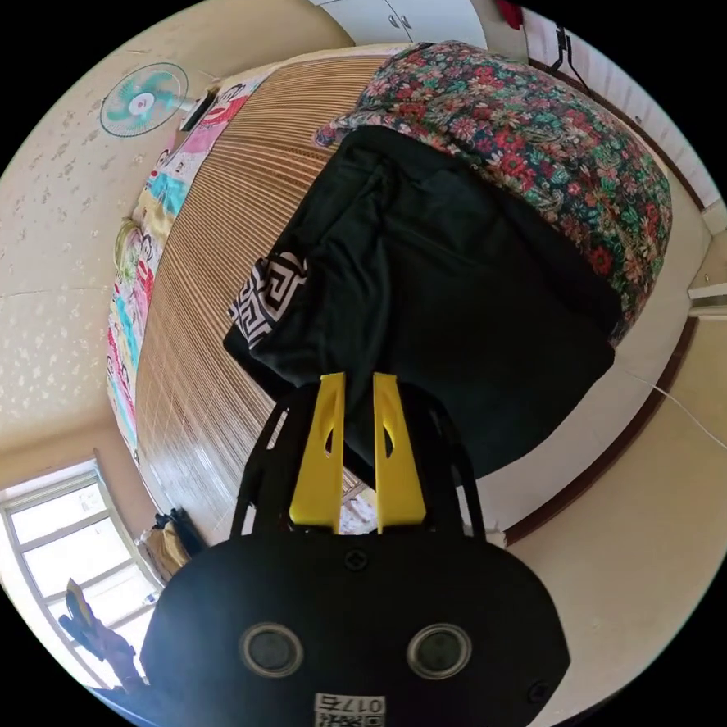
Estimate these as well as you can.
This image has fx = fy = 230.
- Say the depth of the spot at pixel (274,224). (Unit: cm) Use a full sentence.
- The distance from the camera to the spot at pixel (274,224) comes out to 29.4 centimeters.
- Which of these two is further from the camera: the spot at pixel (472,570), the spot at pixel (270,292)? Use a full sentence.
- Of the two, the spot at pixel (472,570) and the spot at pixel (270,292), the farther is the spot at pixel (270,292).
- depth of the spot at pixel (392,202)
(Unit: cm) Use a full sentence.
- From the viewpoint of this photo, the spot at pixel (392,202) is 17.3 centimeters away.
